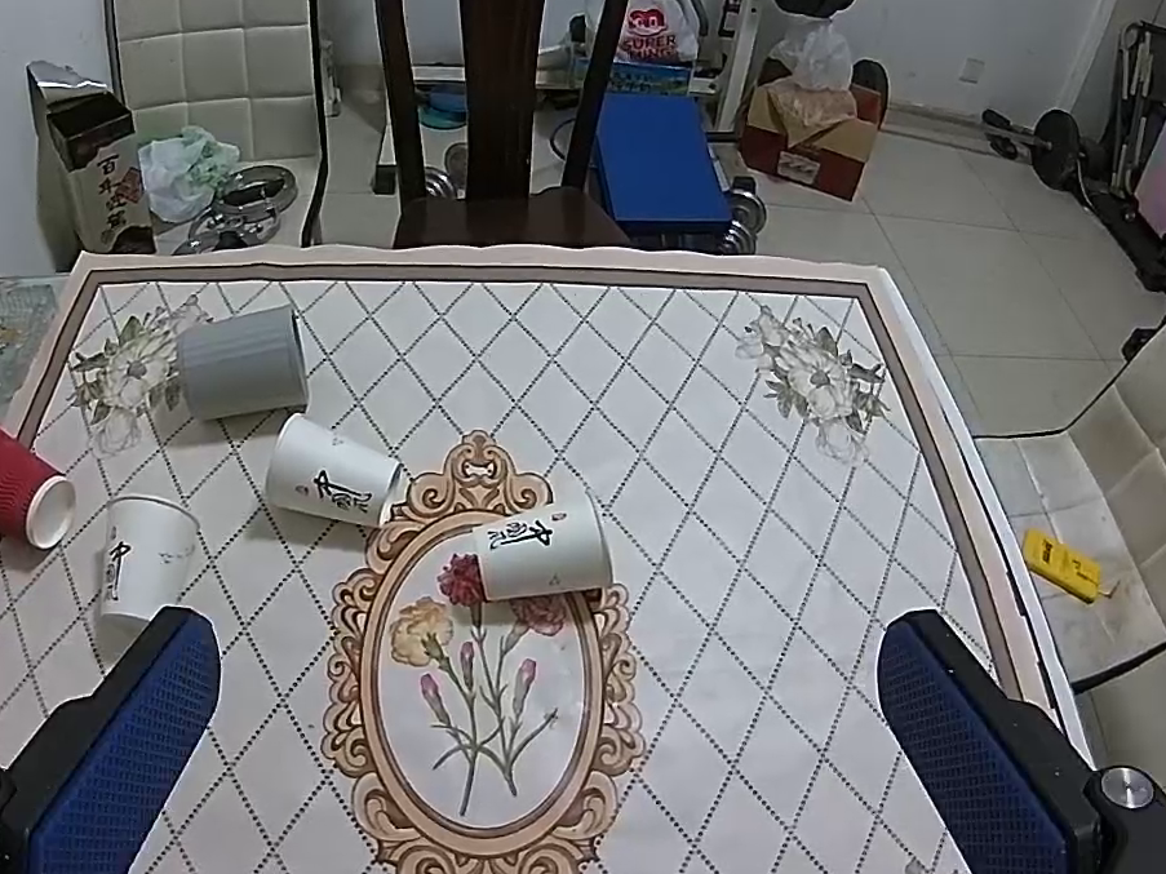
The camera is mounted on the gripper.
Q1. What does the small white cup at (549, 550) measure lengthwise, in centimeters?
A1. about 8.6 centimetres

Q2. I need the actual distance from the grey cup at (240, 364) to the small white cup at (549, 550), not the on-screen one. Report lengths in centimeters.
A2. about 28.6 centimetres

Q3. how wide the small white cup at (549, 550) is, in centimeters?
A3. about 6.0 centimetres

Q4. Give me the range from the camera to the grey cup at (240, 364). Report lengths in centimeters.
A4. about 60.3 centimetres

